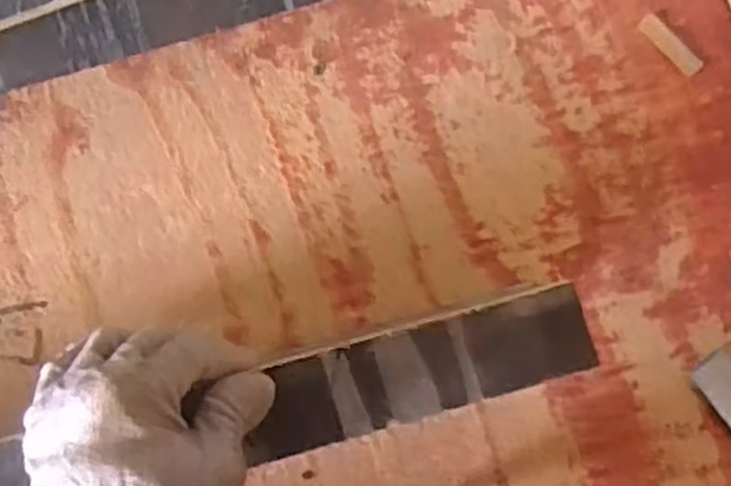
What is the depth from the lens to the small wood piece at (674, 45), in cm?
53.7
